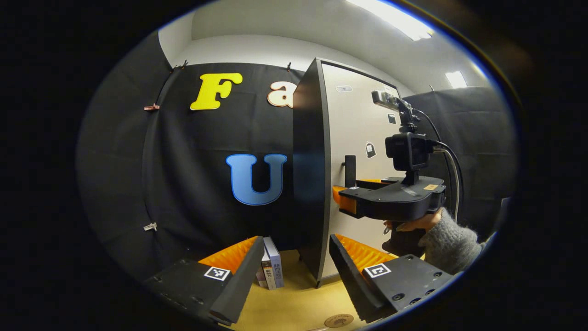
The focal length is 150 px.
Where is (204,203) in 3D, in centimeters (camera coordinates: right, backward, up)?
(-46.8, -65.5, -21.3)

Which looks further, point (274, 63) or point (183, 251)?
point (274, 63)

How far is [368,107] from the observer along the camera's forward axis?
0.38 metres

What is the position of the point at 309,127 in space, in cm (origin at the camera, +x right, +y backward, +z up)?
(5.4, -45.0, 14.5)

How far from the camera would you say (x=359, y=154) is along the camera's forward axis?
36.9 centimetres

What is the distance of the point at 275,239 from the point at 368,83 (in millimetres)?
966

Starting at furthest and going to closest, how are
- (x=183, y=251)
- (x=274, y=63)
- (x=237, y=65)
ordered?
(x=274, y=63)
(x=237, y=65)
(x=183, y=251)

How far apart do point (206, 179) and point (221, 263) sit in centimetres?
69.5

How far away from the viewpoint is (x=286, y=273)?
536 millimetres

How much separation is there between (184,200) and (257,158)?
0.49 metres

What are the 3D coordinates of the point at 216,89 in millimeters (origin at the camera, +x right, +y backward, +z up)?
(-451, -668, 526)

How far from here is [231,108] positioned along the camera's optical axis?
0.70 meters

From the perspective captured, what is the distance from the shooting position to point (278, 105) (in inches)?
32.10

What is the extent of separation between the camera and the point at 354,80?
1.225ft

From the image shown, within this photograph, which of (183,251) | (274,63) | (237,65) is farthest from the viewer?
(274,63)

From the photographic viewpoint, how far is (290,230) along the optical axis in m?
0.79

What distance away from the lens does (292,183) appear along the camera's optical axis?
0.80m

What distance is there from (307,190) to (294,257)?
52.0cm

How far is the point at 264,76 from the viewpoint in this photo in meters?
0.78

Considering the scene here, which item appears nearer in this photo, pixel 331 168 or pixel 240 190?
pixel 331 168

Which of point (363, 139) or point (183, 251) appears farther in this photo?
point (183, 251)

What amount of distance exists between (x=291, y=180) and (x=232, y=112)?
540 millimetres

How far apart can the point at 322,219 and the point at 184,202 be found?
711 mm
